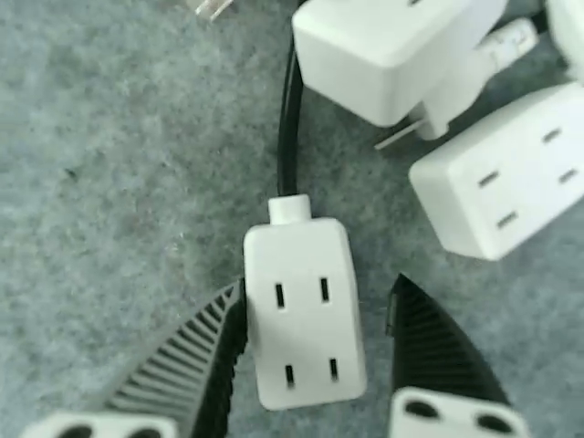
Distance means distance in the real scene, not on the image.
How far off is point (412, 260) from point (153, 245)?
0.076 metres

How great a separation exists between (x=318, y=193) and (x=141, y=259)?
2.09 inches

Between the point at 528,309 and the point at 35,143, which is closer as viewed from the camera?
the point at 35,143

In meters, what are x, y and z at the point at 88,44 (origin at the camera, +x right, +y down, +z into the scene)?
(-0.047, -0.041, 0.101)

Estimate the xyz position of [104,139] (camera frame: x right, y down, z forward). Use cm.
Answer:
(-4.6, -2.0, 10.7)

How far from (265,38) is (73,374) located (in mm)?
112

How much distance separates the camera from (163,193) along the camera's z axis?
0.368 ft

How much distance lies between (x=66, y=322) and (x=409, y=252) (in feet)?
0.340

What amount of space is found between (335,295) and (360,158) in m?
0.039

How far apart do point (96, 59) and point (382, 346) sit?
11.6 cm

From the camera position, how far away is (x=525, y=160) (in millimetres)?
104

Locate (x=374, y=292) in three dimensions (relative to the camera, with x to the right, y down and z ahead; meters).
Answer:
(0.028, 0.024, 0.129)

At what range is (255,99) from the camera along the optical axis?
0.108 m

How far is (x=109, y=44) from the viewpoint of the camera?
0.102m

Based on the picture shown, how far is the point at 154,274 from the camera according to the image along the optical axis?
119mm

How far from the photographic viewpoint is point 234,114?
109 mm

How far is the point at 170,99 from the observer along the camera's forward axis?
4.17 inches

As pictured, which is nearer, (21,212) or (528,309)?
(21,212)

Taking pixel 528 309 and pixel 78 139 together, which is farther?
pixel 528 309

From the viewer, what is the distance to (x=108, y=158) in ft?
0.357

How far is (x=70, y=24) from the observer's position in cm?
10.0
